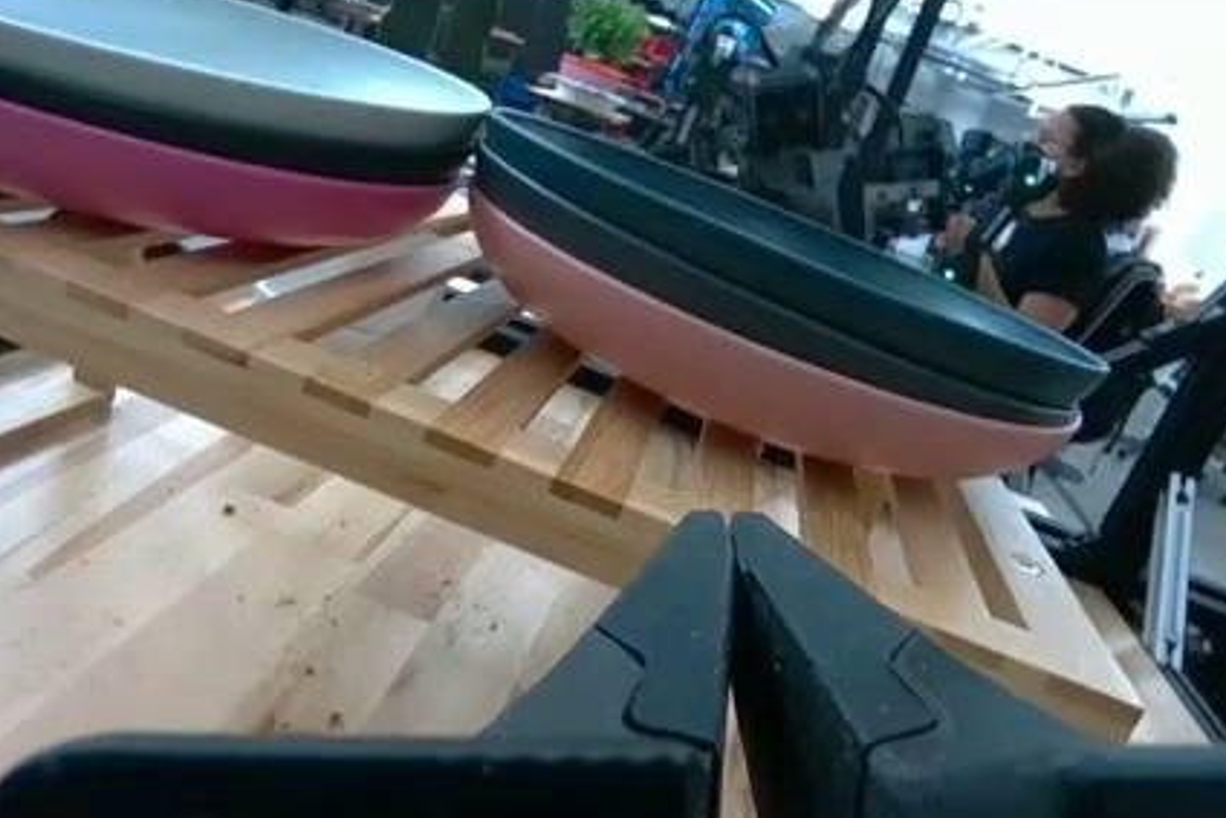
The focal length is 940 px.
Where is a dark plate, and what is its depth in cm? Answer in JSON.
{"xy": [706, 224], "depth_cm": 21.6}
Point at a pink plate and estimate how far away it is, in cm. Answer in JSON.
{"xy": [744, 385], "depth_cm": 22.7}
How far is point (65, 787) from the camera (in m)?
0.034
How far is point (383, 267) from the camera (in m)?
0.302
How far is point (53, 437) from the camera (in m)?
0.460
